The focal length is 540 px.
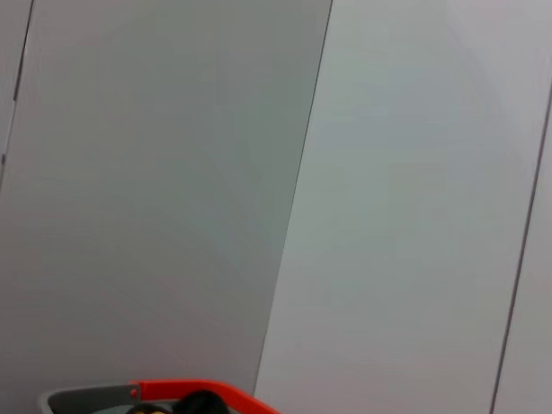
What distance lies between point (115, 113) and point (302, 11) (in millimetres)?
321

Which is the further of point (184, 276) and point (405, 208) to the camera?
point (184, 276)

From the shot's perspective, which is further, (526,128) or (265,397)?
(265,397)

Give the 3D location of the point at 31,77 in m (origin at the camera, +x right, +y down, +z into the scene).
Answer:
(-0.291, -0.153, 0.656)

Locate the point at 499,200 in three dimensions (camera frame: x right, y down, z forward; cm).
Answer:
(24.2, -0.7, 59.4)

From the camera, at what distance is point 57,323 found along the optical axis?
2.288 feet

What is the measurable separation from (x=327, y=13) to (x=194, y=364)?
22.13 inches

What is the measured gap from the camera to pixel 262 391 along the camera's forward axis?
0.83 meters

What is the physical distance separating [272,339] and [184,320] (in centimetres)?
14.0

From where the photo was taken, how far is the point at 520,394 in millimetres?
558

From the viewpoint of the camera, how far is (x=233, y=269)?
0.80 m

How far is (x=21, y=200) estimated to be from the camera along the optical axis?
66.4 centimetres

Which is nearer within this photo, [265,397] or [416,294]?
[416,294]

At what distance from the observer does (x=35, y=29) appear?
653 mm

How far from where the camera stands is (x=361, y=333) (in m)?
0.69

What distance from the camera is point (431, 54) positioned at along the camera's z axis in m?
0.69

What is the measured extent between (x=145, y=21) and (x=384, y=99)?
0.33 metres

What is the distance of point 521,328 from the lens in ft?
1.86

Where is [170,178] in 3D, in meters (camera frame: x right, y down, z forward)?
(-0.145, -0.039, 0.746)

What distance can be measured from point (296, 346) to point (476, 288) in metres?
0.30

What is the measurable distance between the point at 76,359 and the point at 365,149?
47.0cm
